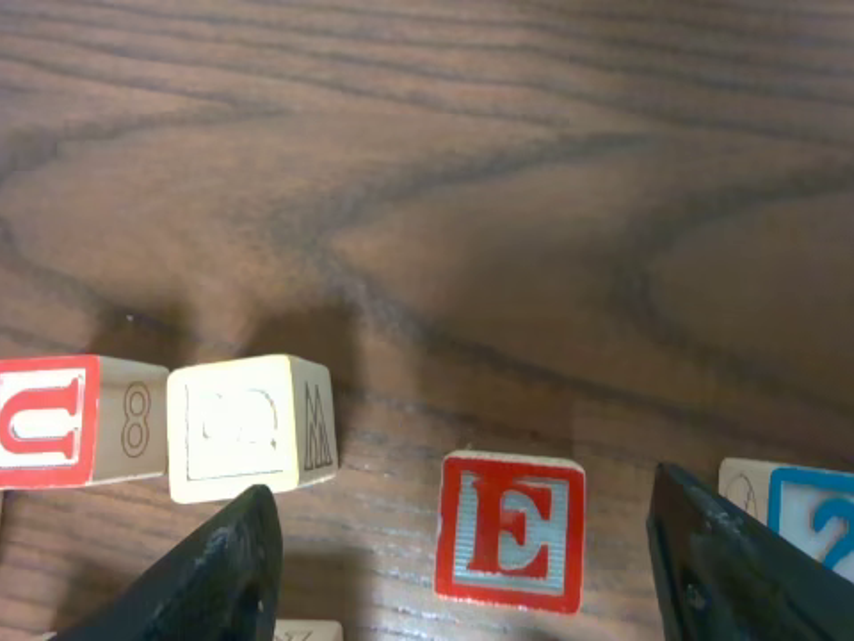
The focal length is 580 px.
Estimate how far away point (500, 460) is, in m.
0.122
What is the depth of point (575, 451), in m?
0.149
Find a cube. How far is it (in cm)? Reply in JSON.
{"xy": [251, 435], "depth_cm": 12.8}
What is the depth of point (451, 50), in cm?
17.6
